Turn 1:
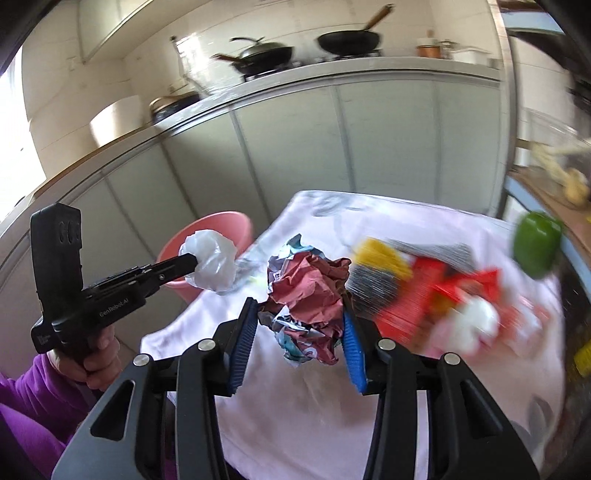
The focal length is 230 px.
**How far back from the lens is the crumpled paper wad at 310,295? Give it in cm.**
Approx. 10.7 cm

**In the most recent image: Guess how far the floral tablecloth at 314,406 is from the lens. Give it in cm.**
Approx. 17.3 cm

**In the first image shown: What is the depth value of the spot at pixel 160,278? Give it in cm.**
Approx. 17.1 cm

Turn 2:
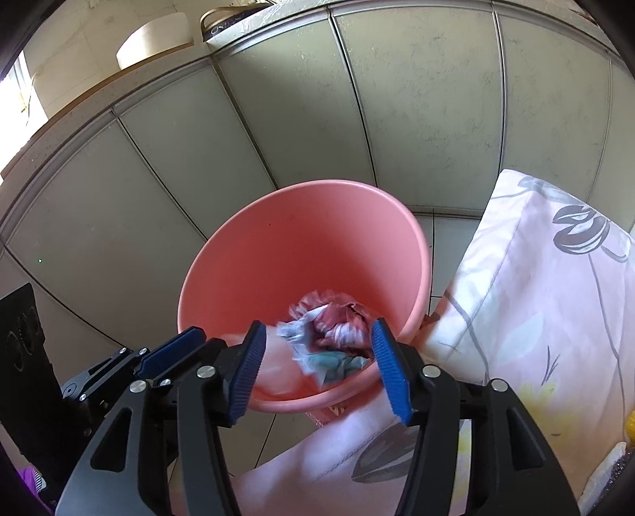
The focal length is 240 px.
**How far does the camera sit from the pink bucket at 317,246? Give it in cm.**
Approx. 30.9 cm

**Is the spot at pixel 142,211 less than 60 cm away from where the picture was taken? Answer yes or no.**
Yes

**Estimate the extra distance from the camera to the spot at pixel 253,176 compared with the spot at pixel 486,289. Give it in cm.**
Approx. 64.8 cm

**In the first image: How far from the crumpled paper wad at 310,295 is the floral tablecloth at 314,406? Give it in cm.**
Approx. 14.4 cm

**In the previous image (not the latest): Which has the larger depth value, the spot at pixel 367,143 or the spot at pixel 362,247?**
The spot at pixel 367,143

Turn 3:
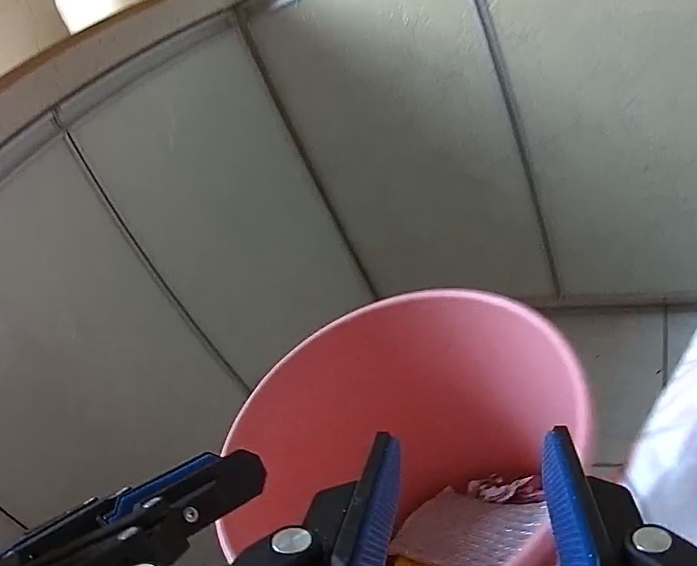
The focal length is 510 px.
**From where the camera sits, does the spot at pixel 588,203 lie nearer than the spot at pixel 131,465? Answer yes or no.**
No

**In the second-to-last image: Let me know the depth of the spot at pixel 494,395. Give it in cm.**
Approx. 5.8 cm

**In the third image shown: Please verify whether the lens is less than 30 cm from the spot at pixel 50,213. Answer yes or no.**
No

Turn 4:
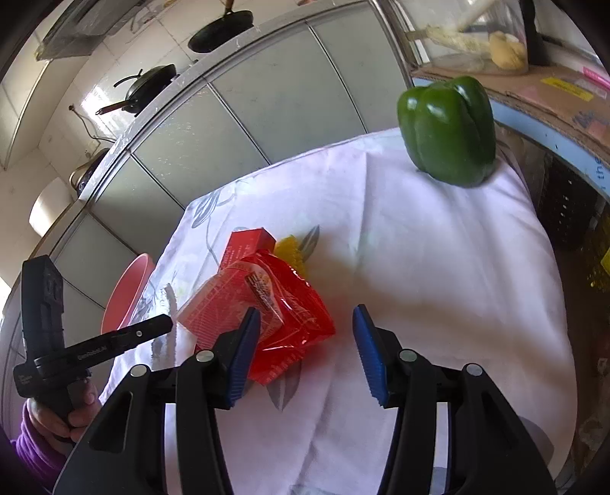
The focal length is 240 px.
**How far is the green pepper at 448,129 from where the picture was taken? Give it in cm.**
Approx. 12.3 cm

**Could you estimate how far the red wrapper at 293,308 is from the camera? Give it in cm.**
Approx. 13.2 cm

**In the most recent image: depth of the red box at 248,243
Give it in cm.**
Approx. 18.5 cm

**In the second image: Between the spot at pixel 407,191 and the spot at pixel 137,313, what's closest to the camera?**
The spot at pixel 137,313

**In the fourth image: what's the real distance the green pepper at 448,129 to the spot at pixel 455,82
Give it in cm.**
Approx. 4.3 cm

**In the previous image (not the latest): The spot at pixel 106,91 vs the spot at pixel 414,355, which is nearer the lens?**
The spot at pixel 414,355

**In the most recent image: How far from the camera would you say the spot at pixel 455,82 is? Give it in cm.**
Approx. 11.0 cm

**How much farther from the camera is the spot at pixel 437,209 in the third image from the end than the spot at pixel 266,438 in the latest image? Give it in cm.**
62.3 cm

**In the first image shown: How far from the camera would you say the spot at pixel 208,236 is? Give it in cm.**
Approx. 20.5 cm

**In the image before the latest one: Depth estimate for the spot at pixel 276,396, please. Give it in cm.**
Approx. 34.3 cm

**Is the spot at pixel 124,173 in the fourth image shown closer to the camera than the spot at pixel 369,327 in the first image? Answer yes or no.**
No

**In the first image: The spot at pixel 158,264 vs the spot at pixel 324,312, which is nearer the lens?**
The spot at pixel 324,312

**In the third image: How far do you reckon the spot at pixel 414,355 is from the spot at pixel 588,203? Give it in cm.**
Approx. 50.5 cm

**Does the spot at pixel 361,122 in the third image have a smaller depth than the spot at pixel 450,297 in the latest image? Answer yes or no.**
No

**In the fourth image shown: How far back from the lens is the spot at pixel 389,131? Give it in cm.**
Approx. 23.0 cm

